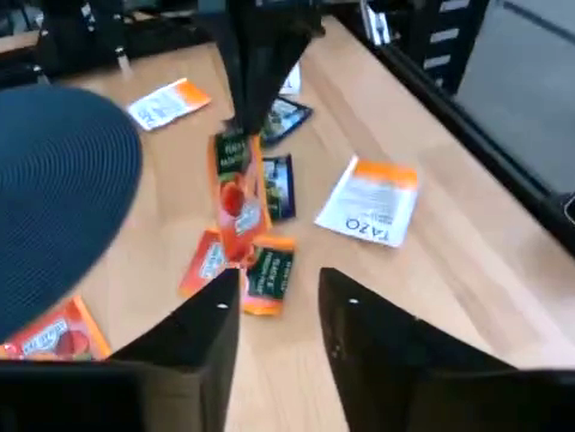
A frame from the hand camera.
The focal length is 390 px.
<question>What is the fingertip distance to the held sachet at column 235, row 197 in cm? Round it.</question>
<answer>My estimate: 14 centimeters.</answer>
